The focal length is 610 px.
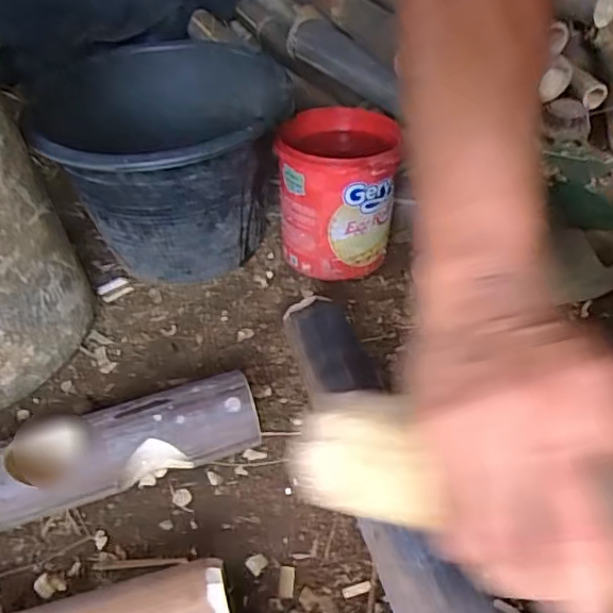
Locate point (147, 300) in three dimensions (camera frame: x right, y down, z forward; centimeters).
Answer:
(-18.5, -0.7, 70.8)

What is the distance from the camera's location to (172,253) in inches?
26.64

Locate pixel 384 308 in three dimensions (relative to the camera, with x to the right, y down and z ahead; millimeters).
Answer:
(88, 2, 687)

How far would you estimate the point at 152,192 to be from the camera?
60.0 centimetres

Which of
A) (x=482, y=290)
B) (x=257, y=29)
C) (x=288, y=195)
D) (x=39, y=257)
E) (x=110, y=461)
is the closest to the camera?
(x=482, y=290)

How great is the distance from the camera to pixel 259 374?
2.060ft

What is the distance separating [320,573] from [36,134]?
47.6cm

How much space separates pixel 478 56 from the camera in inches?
10.76

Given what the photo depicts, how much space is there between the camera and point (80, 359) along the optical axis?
640mm

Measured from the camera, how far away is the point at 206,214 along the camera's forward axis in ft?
2.10

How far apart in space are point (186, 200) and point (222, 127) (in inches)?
8.21

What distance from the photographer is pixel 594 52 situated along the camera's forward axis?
98.4cm

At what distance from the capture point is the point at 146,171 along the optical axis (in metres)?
0.58

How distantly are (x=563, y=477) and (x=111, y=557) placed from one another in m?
0.40

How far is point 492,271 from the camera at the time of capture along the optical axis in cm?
26.1

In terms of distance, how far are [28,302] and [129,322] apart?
0.13 meters

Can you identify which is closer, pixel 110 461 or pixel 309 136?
pixel 110 461

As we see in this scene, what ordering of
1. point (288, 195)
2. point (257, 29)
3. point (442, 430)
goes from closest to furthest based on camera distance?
point (442, 430) < point (288, 195) < point (257, 29)

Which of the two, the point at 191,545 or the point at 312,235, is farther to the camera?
the point at 312,235

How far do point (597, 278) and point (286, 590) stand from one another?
1.530ft

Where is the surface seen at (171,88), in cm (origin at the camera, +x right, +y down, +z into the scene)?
(-16.8, -27.1, 75.7)

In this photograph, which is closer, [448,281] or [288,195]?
[448,281]

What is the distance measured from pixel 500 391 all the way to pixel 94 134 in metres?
0.71
